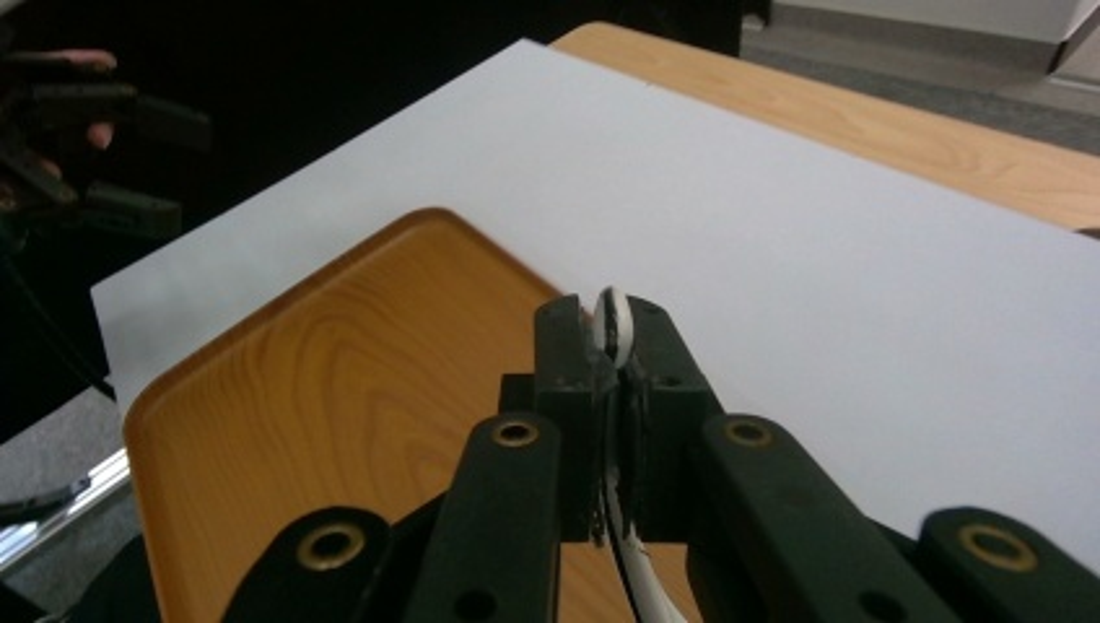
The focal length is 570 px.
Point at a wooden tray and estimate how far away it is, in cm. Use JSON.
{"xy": [315, 416], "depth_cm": 34.4}
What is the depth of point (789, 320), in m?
0.316
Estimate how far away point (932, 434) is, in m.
0.259
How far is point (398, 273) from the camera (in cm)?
41.5
